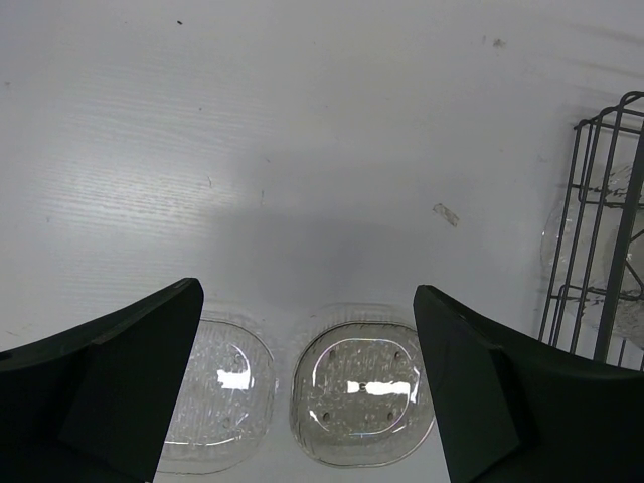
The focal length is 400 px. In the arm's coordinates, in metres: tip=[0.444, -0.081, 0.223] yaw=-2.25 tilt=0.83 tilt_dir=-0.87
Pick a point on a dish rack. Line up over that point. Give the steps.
Dish rack: at (596, 190)
Going straight down, the gripper lands at: (269, 247)
Error right in the image ≈ 0.327 m
Error up in the image ≈ 0.055 m
Image right, in the arm's axes = (cos(yaw), sin(yaw)) = (cos(-2.25), sin(-2.25)) = (-0.628, -0.778)
Image up, in the arm's axes = (-sin(yaw), cos(yaw)) = (0.778, -0.628)
Move = error right × image right + error up × image up = 0.327 × (-0.628, -0.778) + 0.055 × (0.778, -0.628) = (-0.163, -0.289) m
Goal = tip + move = (0.444, -0.081) + (-0.163, -0.289) = (0.281, -0.370) m
Distance to move = √((-0.163)² + (-0.289)²) = 0.332 m
Lined up before moving (within 0.02 m)? 0.332 ≥ 0.02, so no
